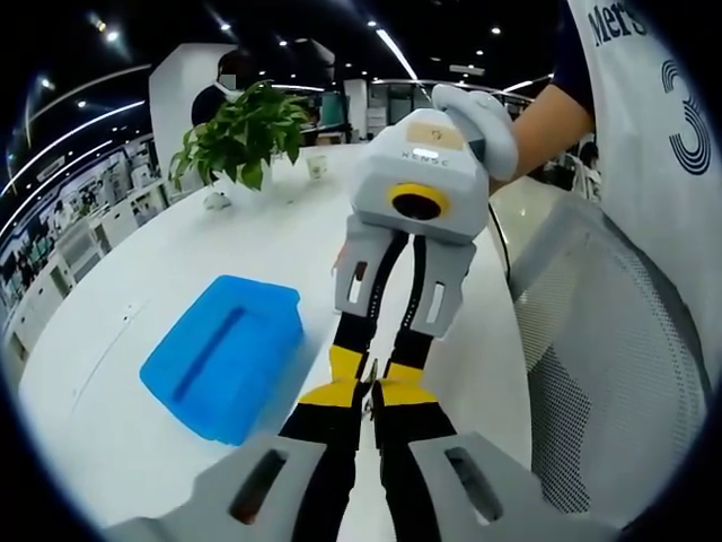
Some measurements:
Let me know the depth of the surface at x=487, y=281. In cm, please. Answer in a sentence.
From the lens, the surface at x=487, y=281 is about 31 cm away.

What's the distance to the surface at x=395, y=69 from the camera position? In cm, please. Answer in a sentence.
Measured from the camera, the surface at x=395, y=69 is 419 cm away.

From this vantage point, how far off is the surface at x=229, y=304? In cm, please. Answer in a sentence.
Measured from the camera, the surface at x=229, y=304 is 27 cm away.

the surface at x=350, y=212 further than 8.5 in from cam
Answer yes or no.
yes

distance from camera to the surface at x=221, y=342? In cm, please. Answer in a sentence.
The surface at x=221, y=342 sits 24 cm from the camera.

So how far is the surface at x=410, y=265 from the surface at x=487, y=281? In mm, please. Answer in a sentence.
Going straight from the surface at x=410, y=265 to the surface at x=487, y=281 covers 118 mm.

